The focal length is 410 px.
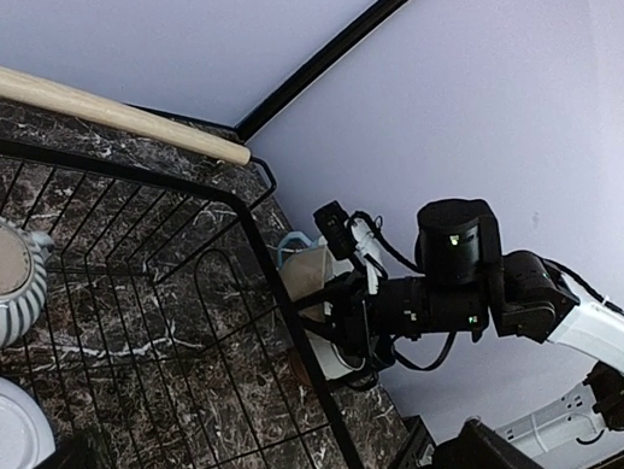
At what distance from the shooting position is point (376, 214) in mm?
812

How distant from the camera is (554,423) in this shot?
0.453 metres

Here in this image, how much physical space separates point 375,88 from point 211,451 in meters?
0.704

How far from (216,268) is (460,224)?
350 millimetres

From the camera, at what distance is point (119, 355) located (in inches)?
14.30

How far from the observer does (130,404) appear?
342 mm

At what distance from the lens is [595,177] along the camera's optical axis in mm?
609

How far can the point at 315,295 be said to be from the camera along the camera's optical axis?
41.2 centimetres

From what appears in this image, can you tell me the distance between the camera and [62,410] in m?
0.283

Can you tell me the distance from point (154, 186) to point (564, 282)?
39.5cm

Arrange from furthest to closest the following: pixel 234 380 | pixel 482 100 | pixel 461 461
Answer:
pixel 482 100, pixel 234 380, pixel 461 461

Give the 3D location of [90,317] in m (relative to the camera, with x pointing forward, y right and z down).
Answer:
(0.360, -0.216, 0.083)

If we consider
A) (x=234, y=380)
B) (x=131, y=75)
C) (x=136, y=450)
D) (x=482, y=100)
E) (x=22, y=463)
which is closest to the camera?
(x=22, y=463)

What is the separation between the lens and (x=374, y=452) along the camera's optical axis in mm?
593

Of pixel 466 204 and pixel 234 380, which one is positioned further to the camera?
pixel 234 380

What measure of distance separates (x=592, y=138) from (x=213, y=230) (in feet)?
2.185

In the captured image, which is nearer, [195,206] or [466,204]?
[466,204]

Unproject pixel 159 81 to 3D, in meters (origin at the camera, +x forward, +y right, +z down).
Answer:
(0.631, -0.253, -0.259)

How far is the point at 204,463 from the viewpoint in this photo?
1.195ft

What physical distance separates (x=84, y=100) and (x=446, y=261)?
0.303 meters

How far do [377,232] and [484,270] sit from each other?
116 mm

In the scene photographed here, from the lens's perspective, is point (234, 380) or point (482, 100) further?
point (482, 100)

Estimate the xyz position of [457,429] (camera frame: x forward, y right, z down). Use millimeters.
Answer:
(743, 301, 392)
